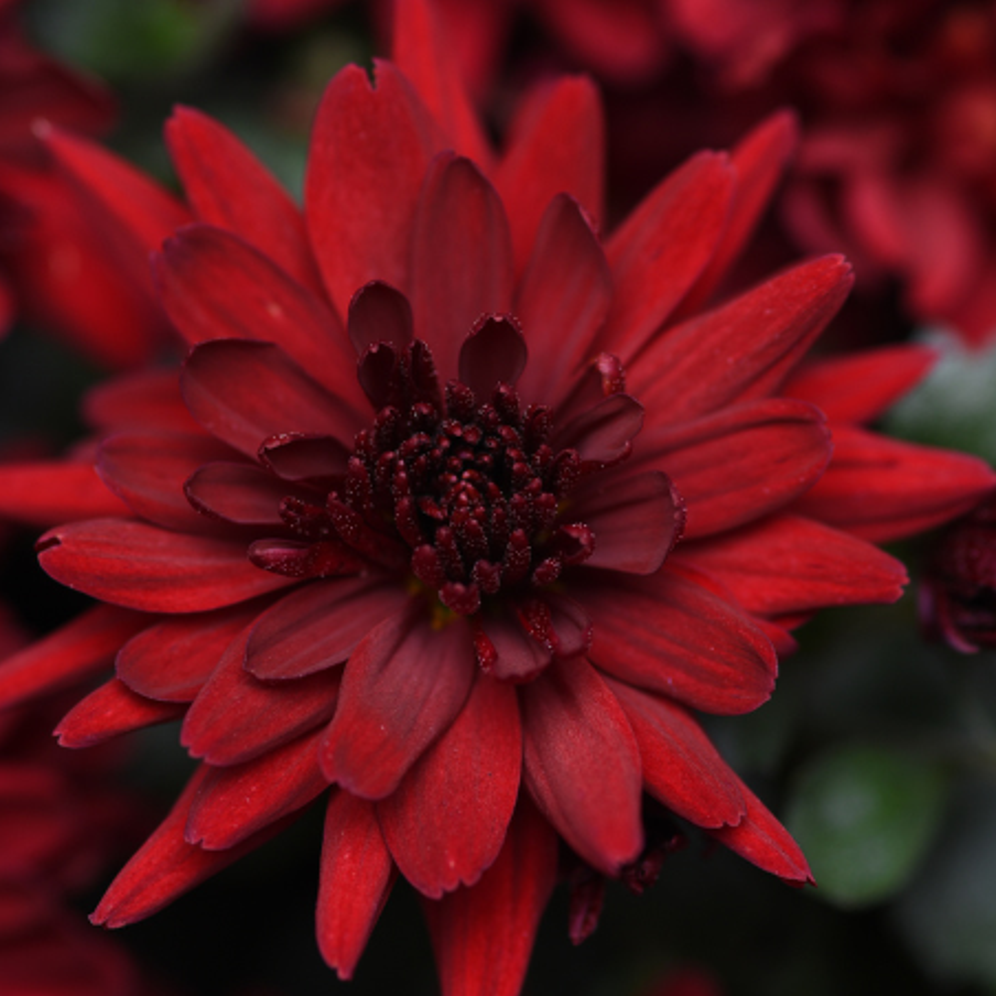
From the lens, the layered petal rosette at <463, 510> is about 13.7 centimeters away.
Relative to the camera, the spot at pixel <640, 358> sits at a depth of 14.3 centimeters.
The distance separating the maroon petal at <490, 944> and the layered petal rosette at <463, 510> is roughly 2.6 centimeters.
The distance between the camera and the maroon petal at <490, 944> comes out to 13.5 centimeters.
From where the picture was taken, the spot at pixel <604, 789> is about 13.0 centimeters away.
Looking through the camera, the spot at pixel <728, 688> is about 13.3 centimeters away.
